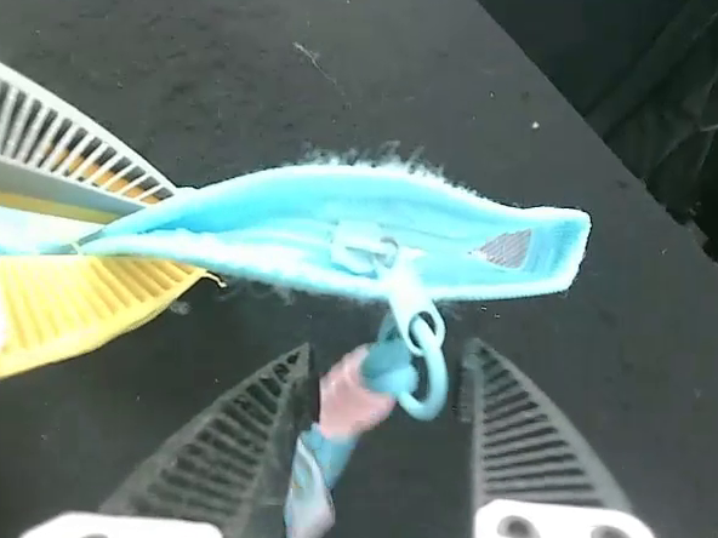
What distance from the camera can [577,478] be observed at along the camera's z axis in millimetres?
86

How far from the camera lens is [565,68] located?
0.651m

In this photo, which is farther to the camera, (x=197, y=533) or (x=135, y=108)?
(x=135, y=108)

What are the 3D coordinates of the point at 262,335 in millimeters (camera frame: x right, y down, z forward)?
(-49, 34, 282)

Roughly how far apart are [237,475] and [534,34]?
0.666 m

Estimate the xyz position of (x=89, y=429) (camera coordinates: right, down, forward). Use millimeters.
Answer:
(-118, 70, 244)

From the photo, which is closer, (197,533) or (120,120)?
(197,533)

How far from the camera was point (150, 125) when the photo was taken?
30.7cm

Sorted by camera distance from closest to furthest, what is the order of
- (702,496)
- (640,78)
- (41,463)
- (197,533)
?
1. (197,533)
2. (41,463)
3. (702,496)
4. (640,78)

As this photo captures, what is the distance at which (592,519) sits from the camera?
0.078m

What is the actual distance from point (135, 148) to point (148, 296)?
0.163 meters

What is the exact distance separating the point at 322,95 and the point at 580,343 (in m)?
0.227

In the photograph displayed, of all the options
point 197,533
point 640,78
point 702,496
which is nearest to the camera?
point 197,533

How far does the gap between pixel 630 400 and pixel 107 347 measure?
0.965 ft

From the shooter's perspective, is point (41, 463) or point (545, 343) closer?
point (41, 463)

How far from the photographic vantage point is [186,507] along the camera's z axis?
0.086 metres

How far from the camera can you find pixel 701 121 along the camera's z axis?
0.626 meters

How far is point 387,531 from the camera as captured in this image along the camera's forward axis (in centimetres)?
26.2

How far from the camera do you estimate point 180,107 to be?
0.318m

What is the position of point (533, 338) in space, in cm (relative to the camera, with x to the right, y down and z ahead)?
(10.5, 4.2, 33.2)

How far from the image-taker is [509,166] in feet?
1.266

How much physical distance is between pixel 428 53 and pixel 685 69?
0.374 m

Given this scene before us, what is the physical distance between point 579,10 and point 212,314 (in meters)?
0.541
